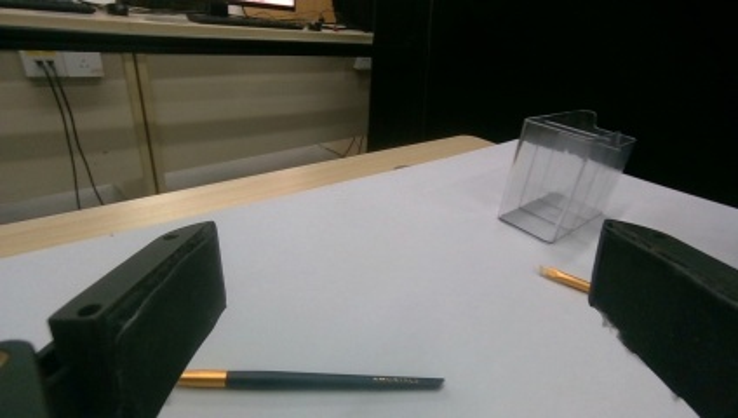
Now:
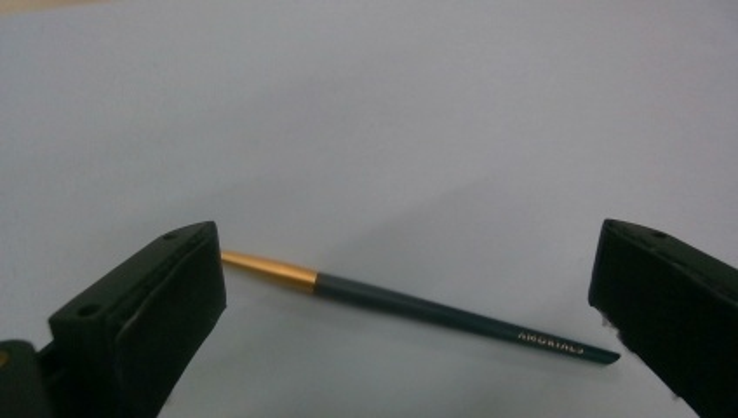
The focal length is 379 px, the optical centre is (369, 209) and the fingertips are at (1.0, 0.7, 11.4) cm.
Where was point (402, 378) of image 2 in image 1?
out of view
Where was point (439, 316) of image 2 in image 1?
[318, 382]
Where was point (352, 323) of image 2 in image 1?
[254, 402]
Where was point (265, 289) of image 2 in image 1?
[188, 393]
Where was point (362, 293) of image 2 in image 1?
[262, 377]
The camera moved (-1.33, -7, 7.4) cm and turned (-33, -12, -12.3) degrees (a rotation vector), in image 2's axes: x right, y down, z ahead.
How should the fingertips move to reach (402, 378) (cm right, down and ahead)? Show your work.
In image 1: out of view, so can't triangulate
Estimated depth: about 12.3 cm
Right of the camera = (x - centre x) * depth / focal length = (402 - 369) * 12.3 / 379 = 1.1 cm
Down from the camera = (y - centre y) * depth / focal length = (378 - 209) * 12.3 / 379 = 5.5 cm
From the fingertips = (right, down, depth) - fingertips = (1.1, 5.5, 12.3) - (1.0, 0.7, 11.4) = (0.1, 4.8, 0.9) cm
Would closing now pinch that exact spot? no
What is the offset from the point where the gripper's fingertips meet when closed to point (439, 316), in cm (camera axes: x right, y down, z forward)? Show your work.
In image 1: (318, 382)
Lens distortion: small
Corrected for the turn = (318, 382) rotated by (33, 12, 12.3) degrees = (390, 148)
Parallax in y = 148 - 316 = -168 px
Pixels from centre = 148 - 209 = -61 px
Depth = (focal length * move down - pixels from centre * move ahead) / parallax = (379 * (-7) - (-61) * 7.4) / (-168) = (-2653 - (-451.4)) / (-168) = -2201.6 / (-168) = 13.1 cm
Right of the camera = (x - centre x) * depth / focal length = (439 - 369) * 13.1 / 379 = 2.4 cm
Down from the camera = (y - centre y) * depth / focal length = (316 - 209) * 13.1 / 379 = 3.7 cm
From the fingertips = (right, down, depth) - fingertips = (2.4, 3.7, 13.1) - (1.0, 0.7, 11.4) = (1.4, 3.0, 1.7) cm
Would closing now pinch that exact spot? no
